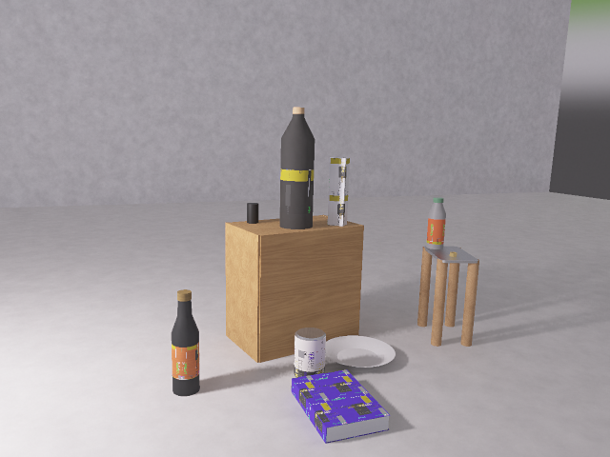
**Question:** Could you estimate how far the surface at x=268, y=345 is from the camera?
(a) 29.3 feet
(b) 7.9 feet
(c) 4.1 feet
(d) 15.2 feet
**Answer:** c

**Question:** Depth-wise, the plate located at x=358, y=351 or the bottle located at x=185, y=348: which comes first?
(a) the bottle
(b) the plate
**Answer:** a

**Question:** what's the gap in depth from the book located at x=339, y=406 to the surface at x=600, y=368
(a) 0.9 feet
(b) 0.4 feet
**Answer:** a

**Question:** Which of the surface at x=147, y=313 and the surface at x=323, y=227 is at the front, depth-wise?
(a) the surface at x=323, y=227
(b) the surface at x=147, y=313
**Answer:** a

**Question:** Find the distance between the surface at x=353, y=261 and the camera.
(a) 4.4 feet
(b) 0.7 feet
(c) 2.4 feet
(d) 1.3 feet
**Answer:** a

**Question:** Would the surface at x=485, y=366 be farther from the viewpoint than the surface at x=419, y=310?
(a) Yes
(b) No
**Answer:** b

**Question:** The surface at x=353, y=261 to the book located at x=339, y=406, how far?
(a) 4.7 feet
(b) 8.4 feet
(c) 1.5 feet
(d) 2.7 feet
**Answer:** c

